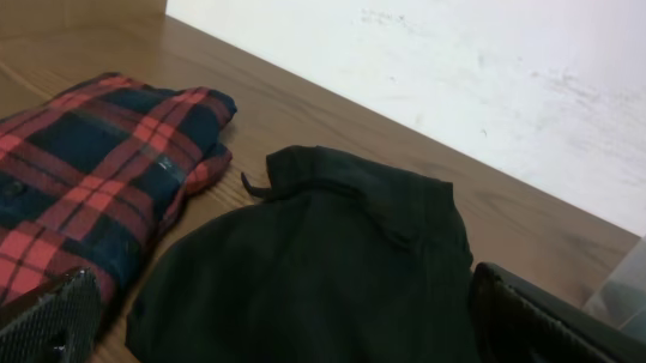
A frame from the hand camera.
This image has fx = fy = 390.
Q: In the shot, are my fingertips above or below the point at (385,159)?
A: The fingertips appear below the point at (385,159) in the shot.
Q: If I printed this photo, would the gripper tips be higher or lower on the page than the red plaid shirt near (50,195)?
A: In the photo, the gripper tips appear lower than the red plaid shirt near (50,195).
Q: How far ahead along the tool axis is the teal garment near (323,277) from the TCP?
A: 11.8 cm or so.
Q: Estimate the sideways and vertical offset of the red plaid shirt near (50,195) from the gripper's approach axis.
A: You'd move 13.8 cm to the left and 5.9 cm down.
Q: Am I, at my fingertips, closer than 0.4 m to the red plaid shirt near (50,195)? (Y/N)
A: Y
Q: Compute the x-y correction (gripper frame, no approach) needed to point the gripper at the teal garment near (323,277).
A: The sideways and vertical offset from the gripper's axis to the teal garment near (323,277) is 3.1 cm to the right and 11.3 cm down.
